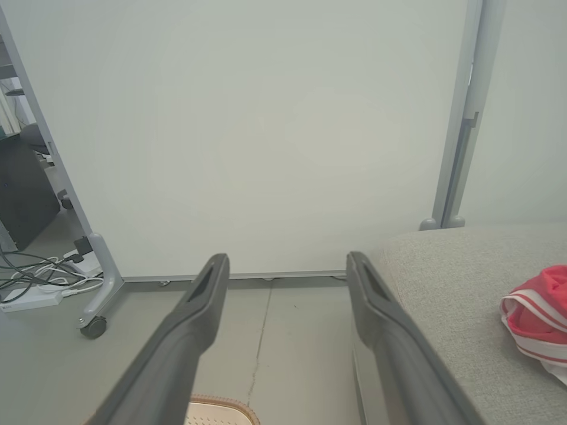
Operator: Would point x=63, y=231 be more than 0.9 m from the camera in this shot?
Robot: Yes.
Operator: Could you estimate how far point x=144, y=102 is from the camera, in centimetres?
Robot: Approximately 68.8 cm.
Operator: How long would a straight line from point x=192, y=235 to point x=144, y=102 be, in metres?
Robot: Approximately 0.360 m.
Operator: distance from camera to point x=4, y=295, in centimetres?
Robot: Approximately 98.2 cm.
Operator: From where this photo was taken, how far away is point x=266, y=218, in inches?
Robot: Approximately 31.8 in.
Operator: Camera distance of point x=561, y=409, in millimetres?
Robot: Approximately 208 mm.
